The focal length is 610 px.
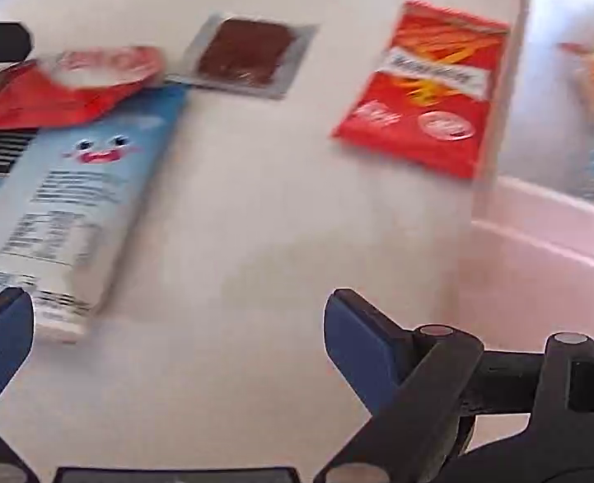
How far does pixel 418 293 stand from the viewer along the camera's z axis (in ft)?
0.690

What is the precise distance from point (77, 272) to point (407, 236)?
4.67 inches

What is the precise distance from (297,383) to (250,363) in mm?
16

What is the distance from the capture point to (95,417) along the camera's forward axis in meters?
0.176

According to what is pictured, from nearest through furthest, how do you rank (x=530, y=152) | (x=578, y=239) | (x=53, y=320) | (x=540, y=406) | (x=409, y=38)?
1. (x=540, y=406)
2. (x=578, y=239)
3. (x=53, y=320)
4. (x=530, y=152)
5. (x=409, y=38)

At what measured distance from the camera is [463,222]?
0.758ft

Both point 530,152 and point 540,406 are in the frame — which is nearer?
point 540,406

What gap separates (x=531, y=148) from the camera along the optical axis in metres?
0.256

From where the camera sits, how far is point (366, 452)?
6.7cm

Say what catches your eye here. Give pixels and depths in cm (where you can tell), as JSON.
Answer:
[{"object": "red snack packet", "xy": [45, 93], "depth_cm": 23.5}, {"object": "white tabletop", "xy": [251, 258], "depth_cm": 21.9}, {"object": "orange-red packet", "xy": [424, 93], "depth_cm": 26.9}, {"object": "clear packet", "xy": [243, 52]}, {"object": "pale blue packet", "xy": [45, 192], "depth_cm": 21.5}]

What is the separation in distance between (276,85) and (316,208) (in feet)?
0.266

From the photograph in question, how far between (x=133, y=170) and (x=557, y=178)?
0.175 meters

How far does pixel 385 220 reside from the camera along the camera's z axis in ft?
0.761

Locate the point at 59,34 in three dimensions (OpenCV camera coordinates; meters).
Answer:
(-0.135, -0.119, 0.321)

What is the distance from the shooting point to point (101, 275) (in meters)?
0.202

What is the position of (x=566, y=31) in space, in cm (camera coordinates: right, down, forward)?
(14.9, -10.4, 29.4)

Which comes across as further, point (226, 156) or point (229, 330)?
point (226, 156)

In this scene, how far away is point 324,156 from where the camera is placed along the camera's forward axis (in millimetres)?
255
